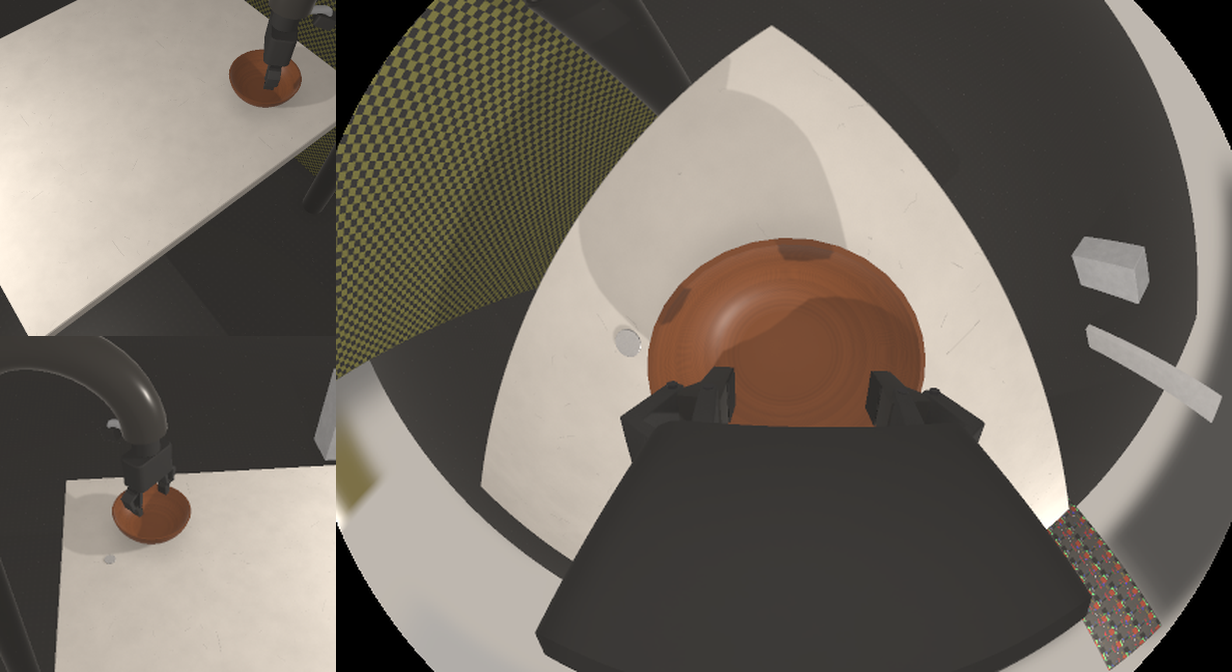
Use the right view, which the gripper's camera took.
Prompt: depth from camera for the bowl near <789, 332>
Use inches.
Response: I'd estimate 7.6 inches.

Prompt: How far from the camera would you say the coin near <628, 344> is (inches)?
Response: I'd estimate 7.7 inches.

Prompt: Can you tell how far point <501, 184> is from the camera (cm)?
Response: Roughly 32.0 centimetres from the viewpoint.

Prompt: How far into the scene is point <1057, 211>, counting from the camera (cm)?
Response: It's about 102.2 centimetres away.

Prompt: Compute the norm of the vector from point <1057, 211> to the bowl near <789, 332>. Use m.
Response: Best guess: 1.777 metres.

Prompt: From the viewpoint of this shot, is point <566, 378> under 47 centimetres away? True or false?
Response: true

